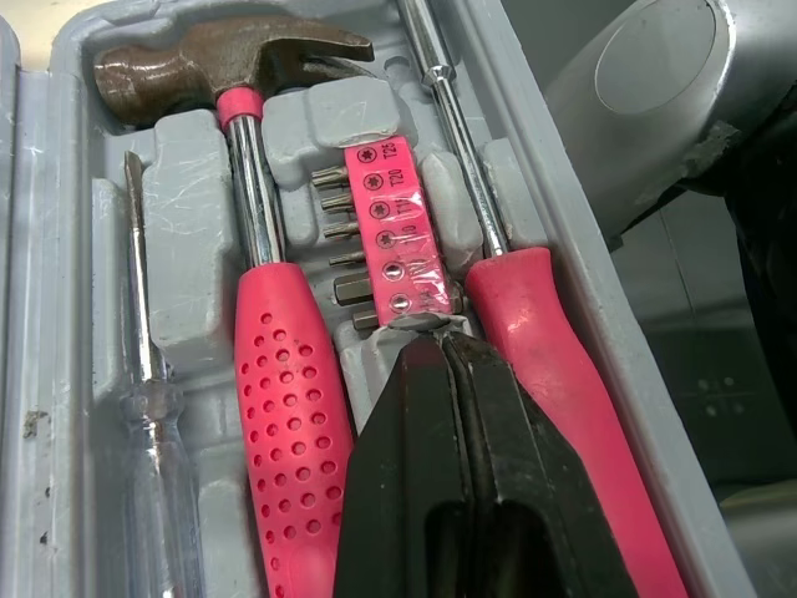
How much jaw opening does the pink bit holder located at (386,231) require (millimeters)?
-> 15mm
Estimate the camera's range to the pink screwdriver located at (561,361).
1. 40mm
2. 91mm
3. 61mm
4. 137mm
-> 2. 91mm
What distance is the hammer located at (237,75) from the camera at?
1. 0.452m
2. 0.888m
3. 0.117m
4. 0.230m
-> 3. 0.117m
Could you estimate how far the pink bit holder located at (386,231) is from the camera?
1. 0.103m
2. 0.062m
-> 1. 0.103m
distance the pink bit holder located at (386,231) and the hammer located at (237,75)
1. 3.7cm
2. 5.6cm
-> 2. 5.6cm
